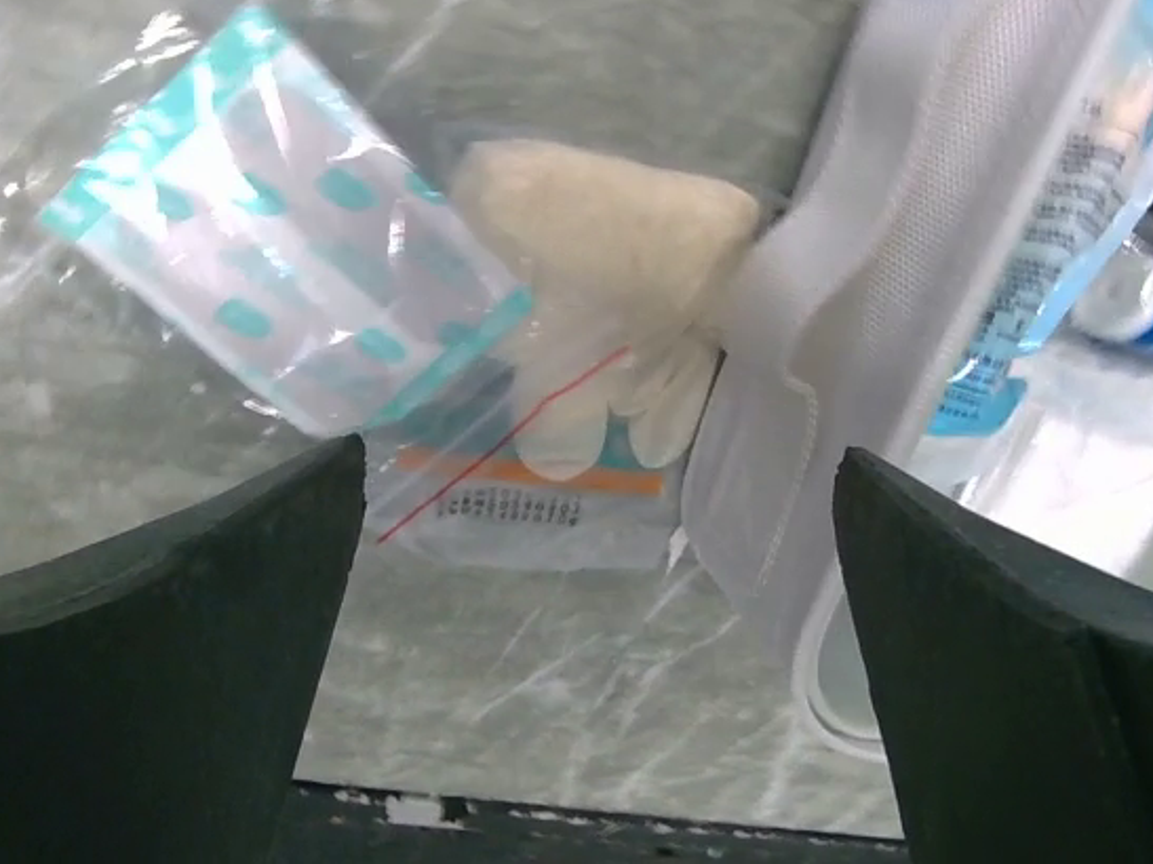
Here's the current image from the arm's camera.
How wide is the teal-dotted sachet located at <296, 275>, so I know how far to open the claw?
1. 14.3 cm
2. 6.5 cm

2

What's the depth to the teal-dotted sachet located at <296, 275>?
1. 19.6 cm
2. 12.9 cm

1

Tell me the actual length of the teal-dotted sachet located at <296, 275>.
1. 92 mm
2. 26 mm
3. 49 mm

1

